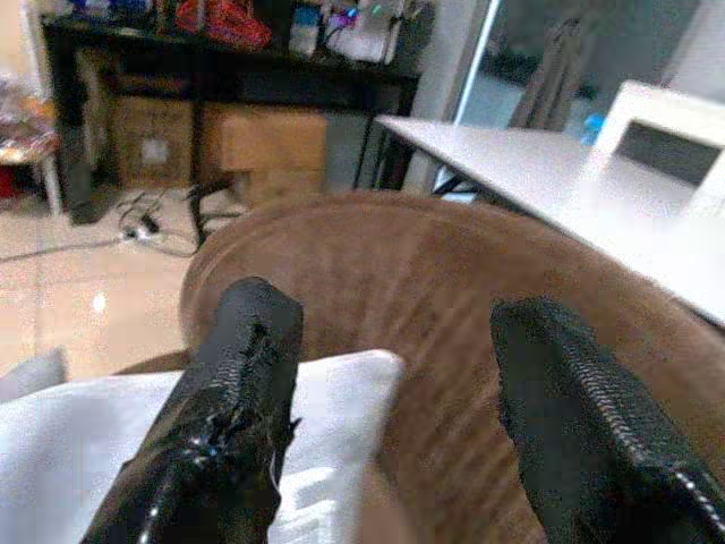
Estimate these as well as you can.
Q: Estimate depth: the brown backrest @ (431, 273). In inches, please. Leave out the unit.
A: 24.1
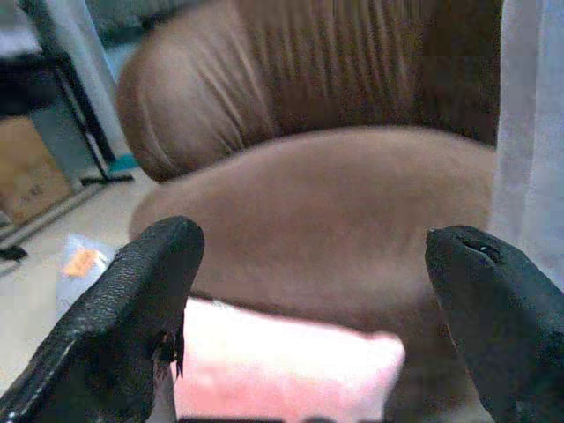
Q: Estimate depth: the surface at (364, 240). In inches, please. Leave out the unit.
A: 16.6
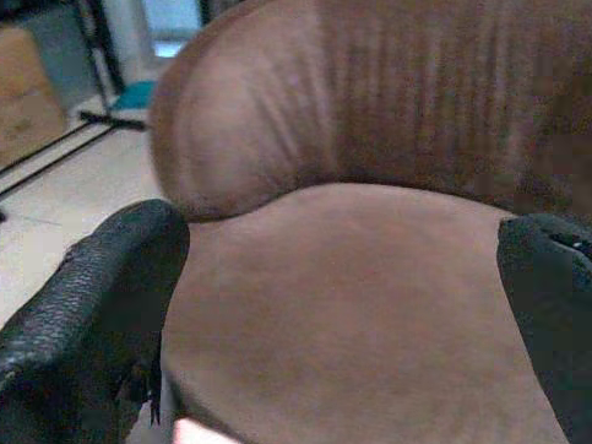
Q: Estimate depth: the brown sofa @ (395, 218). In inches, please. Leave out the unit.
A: 31.4
